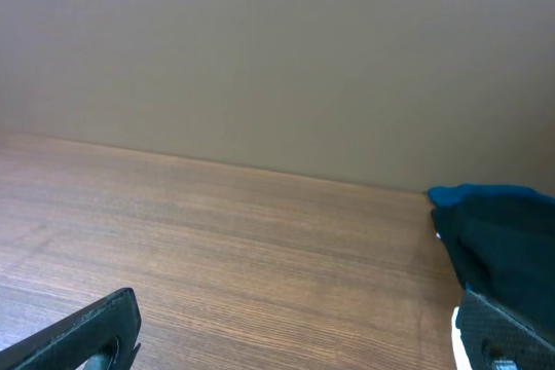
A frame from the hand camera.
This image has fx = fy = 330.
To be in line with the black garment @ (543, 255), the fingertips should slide 8.8 inches right.
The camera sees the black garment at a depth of 12.3 inches.
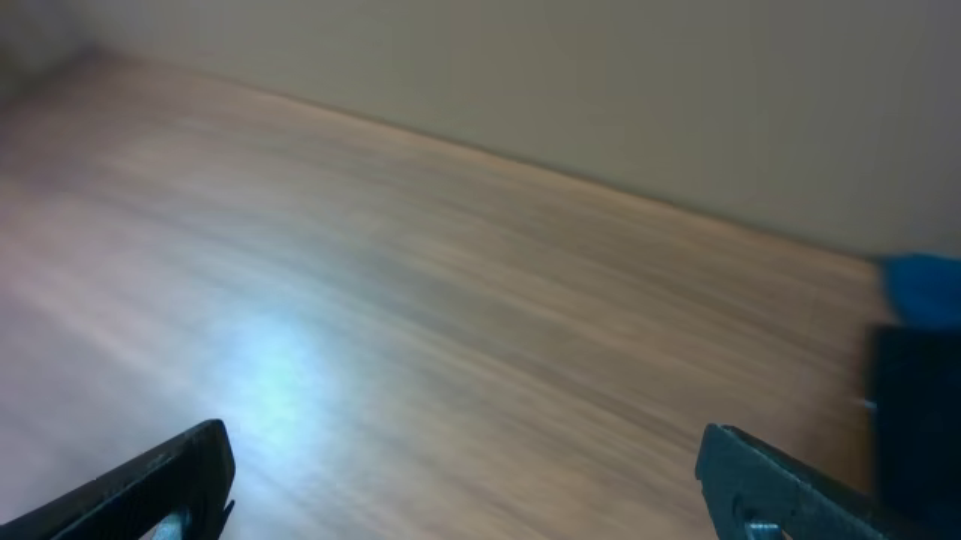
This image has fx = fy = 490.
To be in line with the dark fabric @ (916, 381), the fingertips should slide 12.2 inches right.
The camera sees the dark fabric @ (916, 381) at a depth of 13.5 inches.
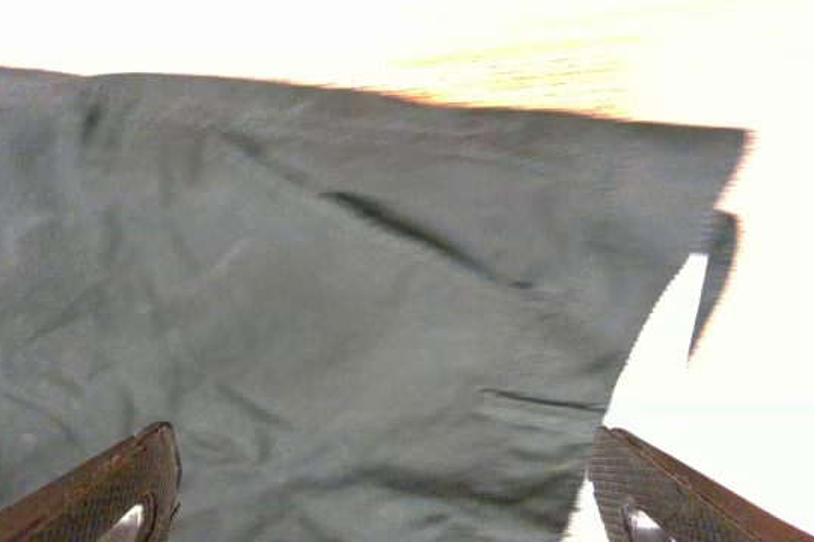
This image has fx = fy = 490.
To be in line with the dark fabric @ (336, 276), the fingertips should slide 1.1 inches left.
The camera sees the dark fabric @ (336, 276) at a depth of 9.0 inches.
